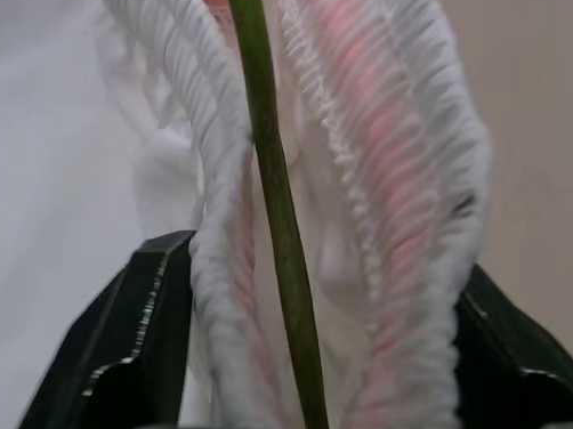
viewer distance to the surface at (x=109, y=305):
0.066 m.
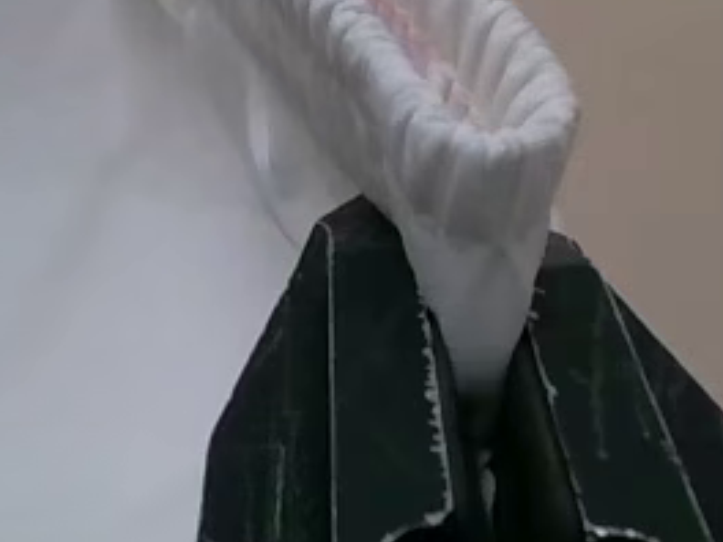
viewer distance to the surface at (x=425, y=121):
0.066 m.
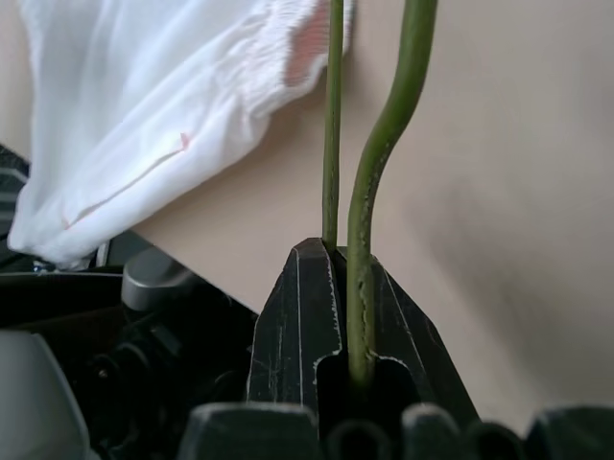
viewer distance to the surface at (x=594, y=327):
0.119 m.
